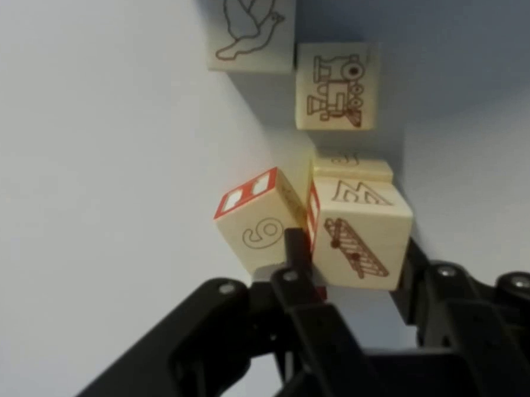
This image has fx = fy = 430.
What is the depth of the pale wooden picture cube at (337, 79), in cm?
15.0
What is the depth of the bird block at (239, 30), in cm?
14.3
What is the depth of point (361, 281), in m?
0.149
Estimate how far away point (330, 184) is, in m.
0.160
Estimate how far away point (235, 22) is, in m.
0.145
